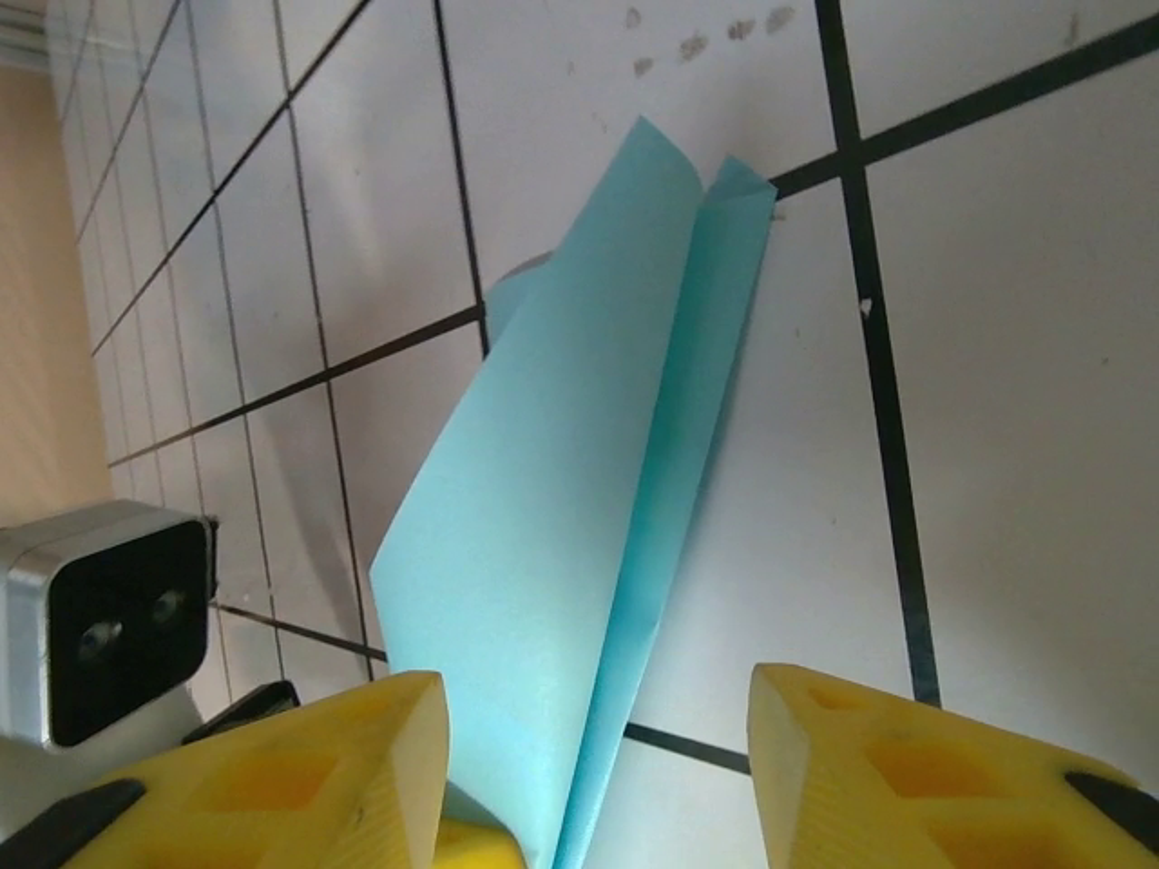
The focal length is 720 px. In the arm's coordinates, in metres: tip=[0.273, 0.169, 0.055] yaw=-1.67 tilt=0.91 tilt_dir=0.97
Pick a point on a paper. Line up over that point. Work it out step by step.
Paper: at (526, 569)
Where the gripper would land: (789, 626)
Offset right in the image ≈ -0.036 m
Offset up in the image ≈ 0.009 m
Image right, in the arm's axes = (cos(yaw), sin(yaw)) = (cos(-1.67), sin(-1.67)) = (-0.099, -0.995)
Image up, in the arm's axes = (-sin(yaw), cos(yaw)) = (0.995, -0.099)
Move = offset right × image right + offset up × image up = -0.036 × (-0.099, -0.995) + 0.009 × (0.995, -0.099) = (0.013, 0.035) m
New position = tip + move = (0.273, 0.169) + (0.013, 0.035) = (0.286, 0.204) m
Length of the move = √(0.013² + 0.035²) = 0.037 m
Lined up before the move (within 0.02 m)? 0.037 ≥ 0.02, so no
